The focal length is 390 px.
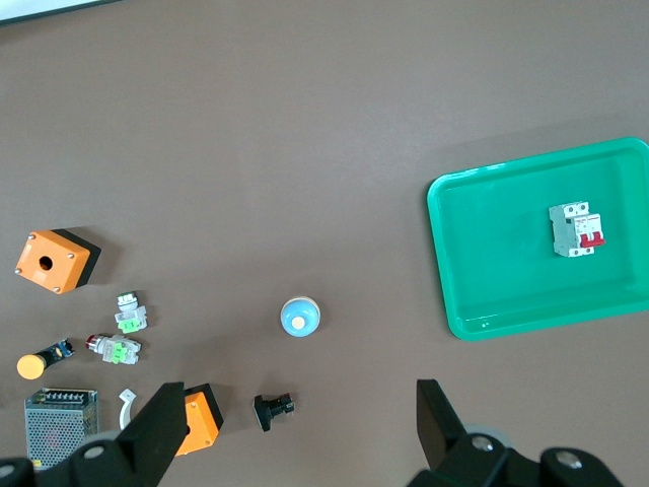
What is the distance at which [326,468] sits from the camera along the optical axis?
0.684m

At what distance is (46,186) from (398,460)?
75.2cm

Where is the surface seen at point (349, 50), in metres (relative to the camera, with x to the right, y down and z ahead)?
(0.034, -0.297, 0.596)

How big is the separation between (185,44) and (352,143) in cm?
30.2

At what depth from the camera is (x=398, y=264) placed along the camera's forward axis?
635 millimetres

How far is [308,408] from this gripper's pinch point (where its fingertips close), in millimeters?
554

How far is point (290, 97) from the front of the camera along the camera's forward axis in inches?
23.95

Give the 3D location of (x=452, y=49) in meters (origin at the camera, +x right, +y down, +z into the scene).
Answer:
(0.191, -0.297, 0.590)

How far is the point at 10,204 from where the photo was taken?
646 mm

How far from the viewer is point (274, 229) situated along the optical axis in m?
0.635

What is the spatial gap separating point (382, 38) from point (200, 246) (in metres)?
0.433

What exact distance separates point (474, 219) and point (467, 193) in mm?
43

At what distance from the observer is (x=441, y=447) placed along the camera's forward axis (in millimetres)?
115

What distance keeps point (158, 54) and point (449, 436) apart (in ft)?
2.222

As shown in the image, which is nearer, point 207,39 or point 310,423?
point 207,39

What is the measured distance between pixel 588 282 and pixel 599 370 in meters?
0.152

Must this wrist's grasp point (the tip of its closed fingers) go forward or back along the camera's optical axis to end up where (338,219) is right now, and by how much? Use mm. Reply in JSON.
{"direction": "forward", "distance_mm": 466}

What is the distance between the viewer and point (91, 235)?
64.8cm

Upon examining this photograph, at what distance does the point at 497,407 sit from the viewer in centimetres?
65.7

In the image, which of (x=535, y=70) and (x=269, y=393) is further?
(x=269, y=393)

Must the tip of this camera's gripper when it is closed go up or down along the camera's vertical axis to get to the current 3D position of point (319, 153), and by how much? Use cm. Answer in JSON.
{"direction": "up", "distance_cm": 20.3}

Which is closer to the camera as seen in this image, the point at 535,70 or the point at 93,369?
the point at 535,70

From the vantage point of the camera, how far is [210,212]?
636 millimetres

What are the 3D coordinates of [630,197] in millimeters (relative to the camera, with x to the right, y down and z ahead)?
(473, -74, 605)

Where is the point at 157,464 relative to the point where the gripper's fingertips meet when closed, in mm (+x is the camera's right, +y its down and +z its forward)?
(-43, 11, -39)
